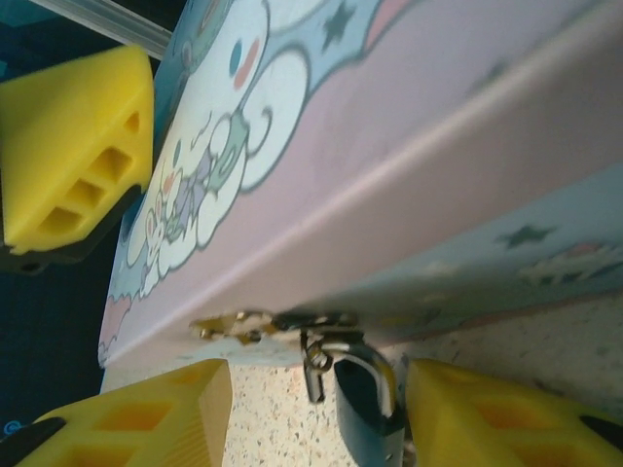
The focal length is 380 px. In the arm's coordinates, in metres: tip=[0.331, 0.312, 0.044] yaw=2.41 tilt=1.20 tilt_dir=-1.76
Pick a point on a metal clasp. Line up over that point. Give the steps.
Metal clasp: pixel (235, 326)
Going straight down, the gripper lands at: (335, 380)
Gap right in the image ≈ 0.008 m (as if seen from straight overhead; perspective puts the point's pixel left of the landing spot)
Gap up in the image ≈ 0.007 m
Image right, in the arm's axes = (cos(yaw), sin(yaw)) = (cos(2.41), sin(2.41)) = (-0.744, 0.668)
Image up, in the arm's axes = (-sin(yaw), cos(yaw)) = (-0.668, -0.744)
Move = gap right × image right + gap up × image up = 0.008 × (-0.744, 0.668) + 0.007 × (-0.668, -0.744) = (-0.011, 0.000) m
New position = tip + move = (0.331, 0.312) + (-0.011, 0.000) = (0.320, 0.312) m
Distance to move = √((-0.011)² + 0.000²) = 0.011 m
Lined up before moving (within 0.02 m)? 0.011 < 0.02, so yes
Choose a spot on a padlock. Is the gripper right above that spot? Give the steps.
Padlock: pixel (362, 413)
Going straight down, the gripper lands at: (335, 380)
Gap right in the image ≈ 0.007 m
Gap up in the image ≈ -0.009 m
Image right, in the arm's axes = (cos(yaw), sin(yaw)) = (cos(2.41), sin(2.41)) = (-0.744, 0.668)
Image up, in the arm's axes = (-sin(yaw), cos(yaw)) = (-0.668, -0.744)
Move = gap right × image right + gap up × image up = 0.007 × (-0.744, 0.668) + (-0.009) × (-0.668, -0.744) = (0.001, 0.011) m
New position = tip + move = (0.331, 0.312) + (0.001, 0.011) = (0.332, 0.323) m
Distance to move = √(0.001² + 0.011²) = 0.011 m
Lined up (within 0.02 m)? 0.011 < 0.02, so yes
